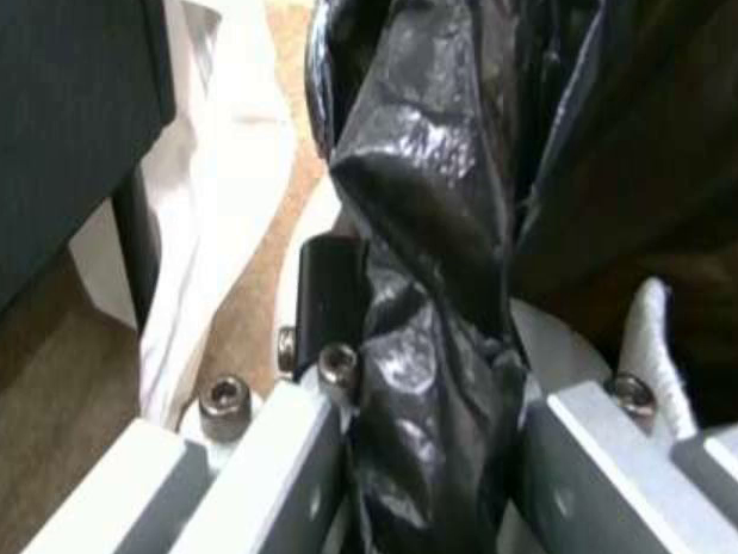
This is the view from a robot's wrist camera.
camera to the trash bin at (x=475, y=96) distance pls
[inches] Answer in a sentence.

Seen from the camera, the trash bin at (x=475, y=96) lies at a depth of 3.6 inches.

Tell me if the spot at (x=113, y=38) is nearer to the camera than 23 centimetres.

No.

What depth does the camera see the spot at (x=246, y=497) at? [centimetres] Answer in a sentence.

The spot at (x=246, y=497) is at a depth of 7.5 centimetres.

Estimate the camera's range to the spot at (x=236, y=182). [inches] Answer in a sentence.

The camera sees the spot at (x=236, y=182) at a depth of 16.6 inches.

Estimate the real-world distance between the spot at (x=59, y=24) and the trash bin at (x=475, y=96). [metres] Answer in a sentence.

The distance of the spot at (x=59, y=24) from the trash bin at (x=475, y=96) is about 0.256 metres.

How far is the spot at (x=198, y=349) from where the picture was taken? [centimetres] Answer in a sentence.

Relative to the camera, the spot at (x=198, y=349) sits at a depth of 43.2 centimetres.

